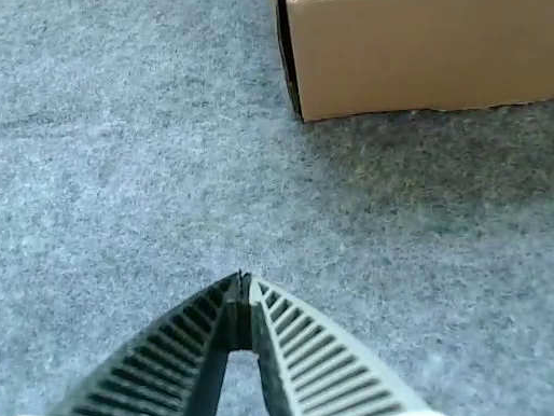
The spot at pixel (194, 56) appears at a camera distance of 7.4in.
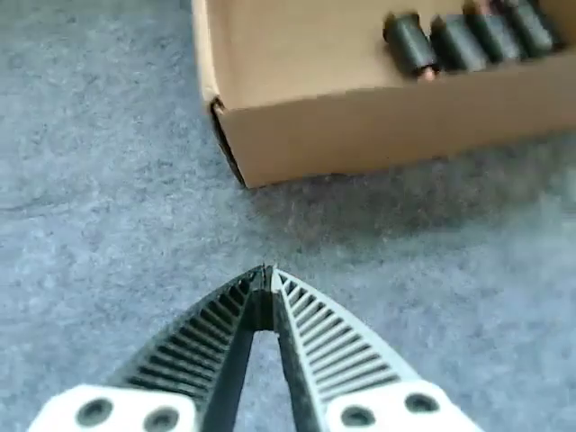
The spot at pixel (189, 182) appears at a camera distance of 7.7in.
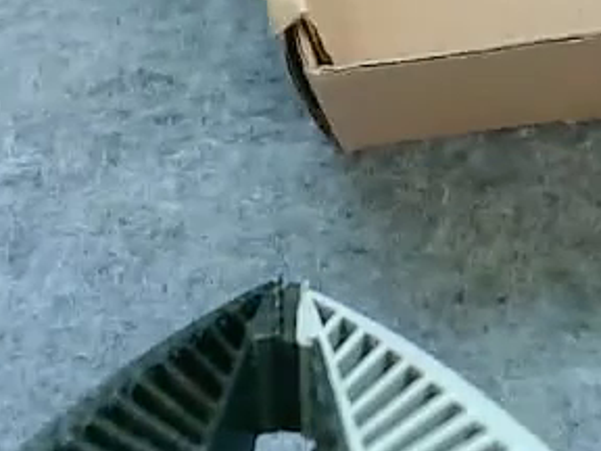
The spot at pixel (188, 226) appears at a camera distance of 7.9in.
